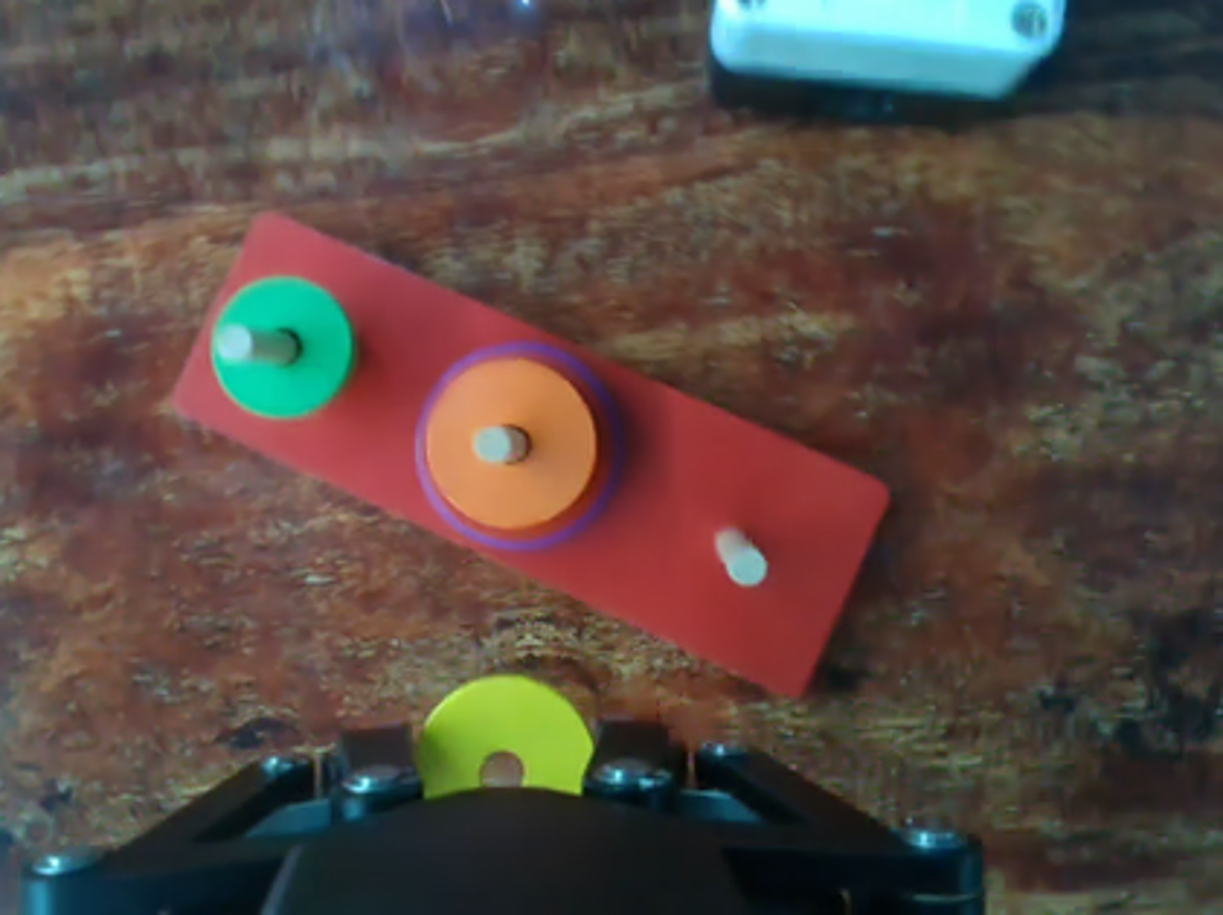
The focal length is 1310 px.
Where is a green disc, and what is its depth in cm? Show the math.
Position in the image: (280, 303)
Edges: (283, 277), (283, 416)
Apparent span = 416 − 277 = 139 px
Real span ≈ 3.3 cm
Distance = focal length × real span ÷ apparent span = 1310 × 3.3 ÷ 139 = 31.1 cm
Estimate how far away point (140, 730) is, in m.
0.346
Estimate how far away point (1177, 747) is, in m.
0.321
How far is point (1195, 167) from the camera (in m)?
0.329
